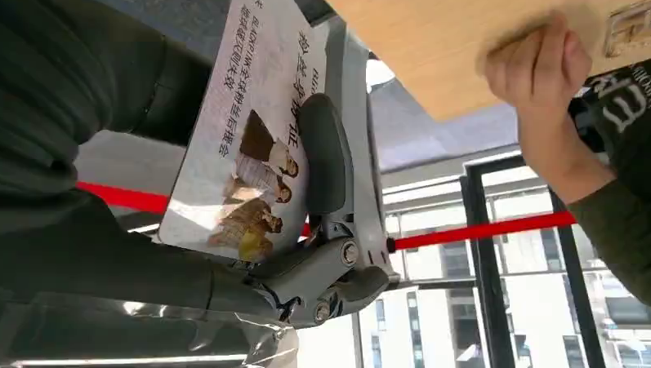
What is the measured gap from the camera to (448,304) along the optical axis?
3490 millimetres

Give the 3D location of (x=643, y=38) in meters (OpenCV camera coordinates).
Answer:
(0.353, -0.162, 0.393)

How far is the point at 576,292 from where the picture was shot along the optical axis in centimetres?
299.2

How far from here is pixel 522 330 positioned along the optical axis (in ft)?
10.456

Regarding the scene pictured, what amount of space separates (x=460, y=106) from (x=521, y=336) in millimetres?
3436

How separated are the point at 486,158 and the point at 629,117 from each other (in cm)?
254.6

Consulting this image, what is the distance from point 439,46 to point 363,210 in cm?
90.9

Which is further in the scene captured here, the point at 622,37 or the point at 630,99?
the point at 630,99

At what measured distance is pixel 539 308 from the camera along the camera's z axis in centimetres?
315.3

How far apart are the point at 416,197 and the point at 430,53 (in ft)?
11.943

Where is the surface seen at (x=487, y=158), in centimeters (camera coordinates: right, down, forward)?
(143.2, -22.4, 313.2)

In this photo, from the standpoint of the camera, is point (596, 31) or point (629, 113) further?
point (629, 113)

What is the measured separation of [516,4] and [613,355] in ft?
11.840

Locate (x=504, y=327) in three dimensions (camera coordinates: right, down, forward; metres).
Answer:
(1.582, 1.274, 3.098)

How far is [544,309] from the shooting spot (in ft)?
10.271

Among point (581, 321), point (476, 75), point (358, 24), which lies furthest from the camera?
point (581, 321)

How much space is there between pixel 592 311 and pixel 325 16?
3.239m

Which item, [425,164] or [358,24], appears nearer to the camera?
[358,24]

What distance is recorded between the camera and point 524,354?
3.141 metres

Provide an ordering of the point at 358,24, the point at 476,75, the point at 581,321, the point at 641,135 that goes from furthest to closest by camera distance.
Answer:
the point at 581,321, the point at 641,135, the point at 476,75, the point at 358,24

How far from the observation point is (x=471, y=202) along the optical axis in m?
3.365

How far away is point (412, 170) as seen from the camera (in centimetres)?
343.8

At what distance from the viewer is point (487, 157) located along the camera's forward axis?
122.76 inches
